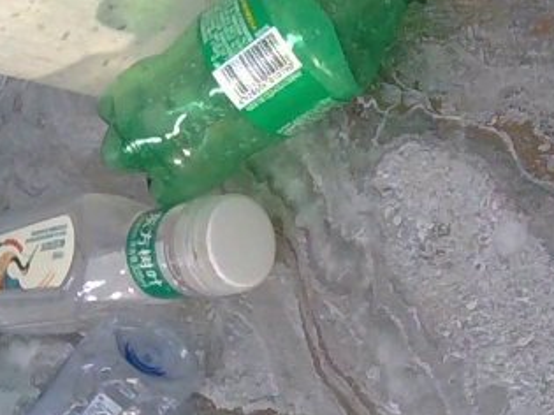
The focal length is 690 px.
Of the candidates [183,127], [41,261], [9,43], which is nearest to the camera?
[183,127]

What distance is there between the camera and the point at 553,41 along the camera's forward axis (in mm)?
223

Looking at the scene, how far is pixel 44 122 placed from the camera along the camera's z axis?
1.574 feet

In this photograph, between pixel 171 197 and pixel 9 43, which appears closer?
pixel 171 197

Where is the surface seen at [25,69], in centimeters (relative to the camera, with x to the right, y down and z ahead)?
(-12.8, -7.1, 37.5)

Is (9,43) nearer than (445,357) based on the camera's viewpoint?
No

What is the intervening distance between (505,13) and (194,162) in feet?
0.440

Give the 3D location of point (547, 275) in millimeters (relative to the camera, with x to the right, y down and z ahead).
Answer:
(87, 22, 211)

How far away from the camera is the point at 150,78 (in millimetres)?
283

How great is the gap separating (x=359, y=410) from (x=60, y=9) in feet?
0.733

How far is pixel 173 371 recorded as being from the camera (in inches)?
12.02

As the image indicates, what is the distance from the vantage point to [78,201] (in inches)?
12.48

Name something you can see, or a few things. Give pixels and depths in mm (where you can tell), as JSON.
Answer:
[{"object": "white-capped clear bottle", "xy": [118, 255]}, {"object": "green bottle", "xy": [257, 62], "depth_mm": 251}, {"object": "crumpled clear bottle", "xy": [108, 408]}]

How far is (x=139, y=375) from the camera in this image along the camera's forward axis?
0.958ft

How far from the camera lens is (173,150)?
282 mm

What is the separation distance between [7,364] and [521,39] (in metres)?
0.371

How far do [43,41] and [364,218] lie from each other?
0.185 m

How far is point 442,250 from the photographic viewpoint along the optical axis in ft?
0.792
